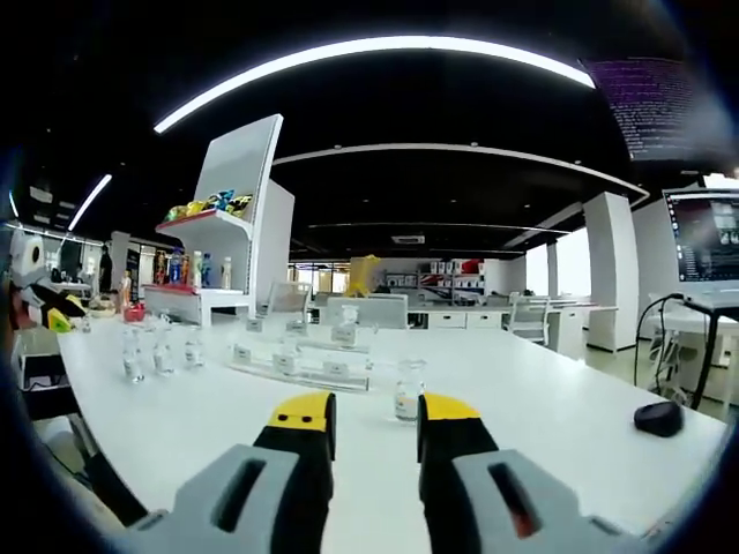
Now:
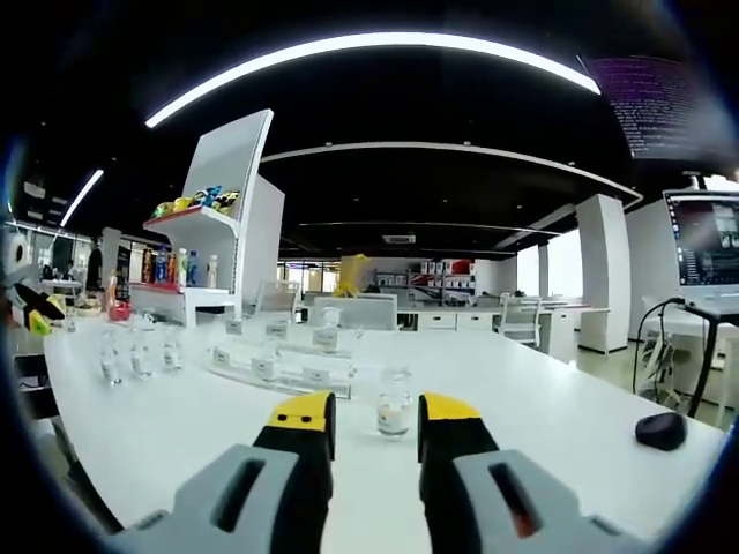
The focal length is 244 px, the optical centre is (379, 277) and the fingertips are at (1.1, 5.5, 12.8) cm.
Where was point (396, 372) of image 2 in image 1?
[413, 362]
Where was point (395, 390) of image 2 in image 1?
[412, 378]
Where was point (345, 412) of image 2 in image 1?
[363, 403]
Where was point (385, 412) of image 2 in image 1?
[402, 399]
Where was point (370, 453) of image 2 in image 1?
[387, 438]
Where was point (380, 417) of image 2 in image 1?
[398, 404]
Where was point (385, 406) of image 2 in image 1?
[402, 394]
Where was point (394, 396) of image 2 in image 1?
[411, 384]
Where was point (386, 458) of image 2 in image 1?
[403, 441]
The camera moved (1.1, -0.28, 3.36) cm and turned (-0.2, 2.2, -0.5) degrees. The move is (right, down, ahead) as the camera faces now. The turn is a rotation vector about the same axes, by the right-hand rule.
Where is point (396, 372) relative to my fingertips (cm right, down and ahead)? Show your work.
Match in image 1: (413, 362)
Lens distortion: too large to triangulate
Estimated depth ≈ 28.6 cm
Right of the camera ≈ 2.1 cm
Down from the camera ≈ 11.9 cm
Offset = (right, down, depth) - fingertips = (2.1, 11.9, 28.6) - (1.1, 5.5, 12.8) = (1.0, 6.4, 15.8) cm
Between the fingers? no
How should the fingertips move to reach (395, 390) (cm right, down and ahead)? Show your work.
Match in image 1: (412, 378)
Lens distortion: too large to triangulate
Estimated depth ≈ 27.7 cm
Right of the camera ≈ 2.0 cm
Down from the camera ≈ 14.0 cm
Offset = (right, down, depth) - fingertips = (2.0, 14.0, 27.7) - (1.1, 5.5, 12.8) = (0.9, 8.5, 14.9) cm
Between the fingers? no
